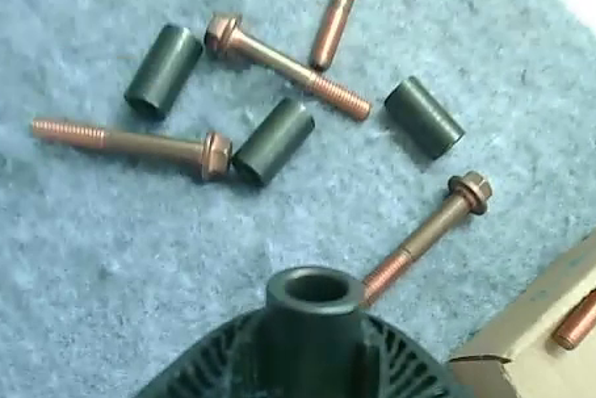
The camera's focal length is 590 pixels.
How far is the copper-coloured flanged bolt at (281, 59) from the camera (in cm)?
24.2
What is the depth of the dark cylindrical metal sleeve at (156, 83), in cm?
23.6
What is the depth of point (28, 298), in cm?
21.5
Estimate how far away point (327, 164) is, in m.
0.252
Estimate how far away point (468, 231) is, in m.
0.258
